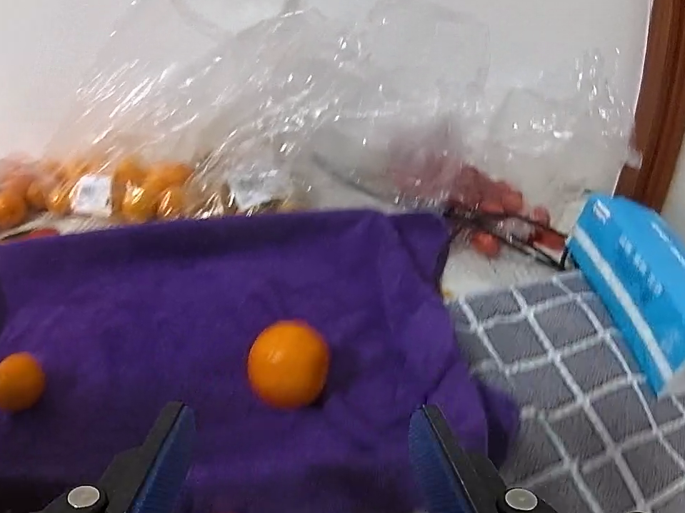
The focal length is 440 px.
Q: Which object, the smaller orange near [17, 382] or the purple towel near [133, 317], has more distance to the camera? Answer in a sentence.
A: Of the smaller orange near [17, 382] and the purple towel near [133, 317], the one sitting further away is the purple towel.
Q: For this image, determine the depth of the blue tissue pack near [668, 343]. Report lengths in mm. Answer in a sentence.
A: From where the picture was taken, the blue tissue pack near [668, 343] is about 200 mm away.
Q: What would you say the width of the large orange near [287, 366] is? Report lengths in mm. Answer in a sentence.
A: For the large orange near [287, 366], the width is 40 mm.
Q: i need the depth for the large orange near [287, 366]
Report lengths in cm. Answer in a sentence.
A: The large orange near [287, 366] has a depth from the camera of 20.8 cm.
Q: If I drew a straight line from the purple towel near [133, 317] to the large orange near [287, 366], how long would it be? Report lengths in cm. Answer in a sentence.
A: The Euclidean distance from the purple towel near [133, 317] to the large orange near [287, 366] measures 13.2 cm.
